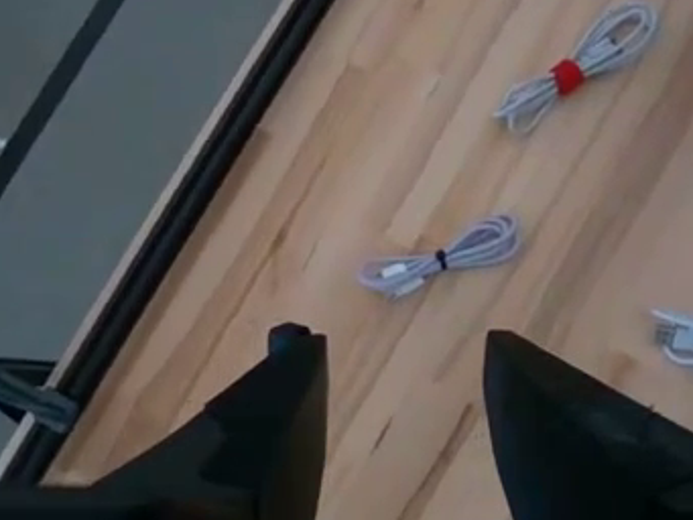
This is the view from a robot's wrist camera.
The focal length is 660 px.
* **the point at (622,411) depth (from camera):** 7.6cm
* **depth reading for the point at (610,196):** 43.4cm
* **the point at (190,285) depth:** 50.3cm
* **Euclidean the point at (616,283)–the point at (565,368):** 36.2cm
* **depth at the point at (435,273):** 45.3cm
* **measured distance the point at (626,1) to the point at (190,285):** 38.0cm
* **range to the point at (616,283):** 42.2cm
